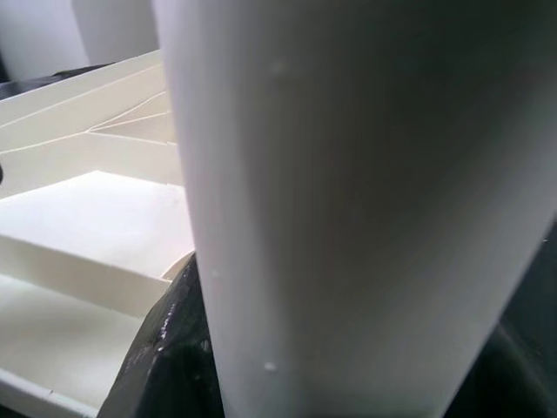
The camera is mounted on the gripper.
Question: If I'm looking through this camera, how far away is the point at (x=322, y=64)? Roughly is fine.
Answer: 4 centimeters

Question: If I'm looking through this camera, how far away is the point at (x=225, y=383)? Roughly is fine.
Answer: 6 centimeters

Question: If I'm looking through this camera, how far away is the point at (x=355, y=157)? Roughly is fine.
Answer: 5 centimeters

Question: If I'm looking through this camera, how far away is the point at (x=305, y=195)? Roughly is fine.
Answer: 5 centimeters

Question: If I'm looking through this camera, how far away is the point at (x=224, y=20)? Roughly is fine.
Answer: 4 centimeters

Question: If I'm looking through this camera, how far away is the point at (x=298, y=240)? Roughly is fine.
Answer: 5 centimeters

